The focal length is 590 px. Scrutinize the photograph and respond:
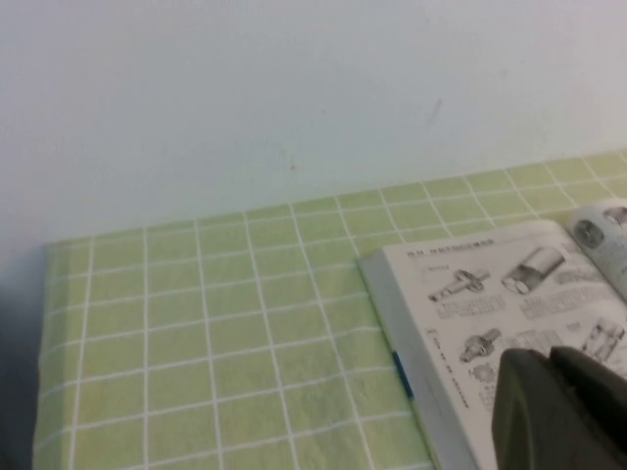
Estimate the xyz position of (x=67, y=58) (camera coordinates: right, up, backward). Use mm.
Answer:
(-184, 140, -453)

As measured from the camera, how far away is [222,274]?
1.742 feet

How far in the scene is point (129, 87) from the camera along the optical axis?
482 millimetres

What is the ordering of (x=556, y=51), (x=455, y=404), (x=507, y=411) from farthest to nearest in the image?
(x=556, y=51) → (x=455, y=404) → (x=507, y=411)

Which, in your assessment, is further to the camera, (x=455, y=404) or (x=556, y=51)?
(x=556, y=51)

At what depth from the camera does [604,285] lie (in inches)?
19.59

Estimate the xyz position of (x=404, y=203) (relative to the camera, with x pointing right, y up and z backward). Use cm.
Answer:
(9.7, 4.1, -61.1)

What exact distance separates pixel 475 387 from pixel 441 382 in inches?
0.94

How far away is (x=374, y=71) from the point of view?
0.533 metres

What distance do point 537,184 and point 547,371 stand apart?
22.89 inches

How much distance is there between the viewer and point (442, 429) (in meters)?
0.401

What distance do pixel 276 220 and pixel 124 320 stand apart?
0.584 ft

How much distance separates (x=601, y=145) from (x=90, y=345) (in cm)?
57.5

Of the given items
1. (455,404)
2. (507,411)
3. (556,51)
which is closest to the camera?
(507,411)

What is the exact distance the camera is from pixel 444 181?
64.1 cm

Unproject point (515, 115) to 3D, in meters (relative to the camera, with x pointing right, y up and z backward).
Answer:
(0.211, 0.131, -0.611)

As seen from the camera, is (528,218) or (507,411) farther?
(528,218)

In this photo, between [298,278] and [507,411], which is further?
[298,278]

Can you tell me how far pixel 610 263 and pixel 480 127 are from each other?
0.623 ft

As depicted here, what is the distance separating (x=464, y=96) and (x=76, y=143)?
36.0cm

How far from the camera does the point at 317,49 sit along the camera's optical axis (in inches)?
19.80

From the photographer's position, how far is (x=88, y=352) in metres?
0.465

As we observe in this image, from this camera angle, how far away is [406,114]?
1.883 feet
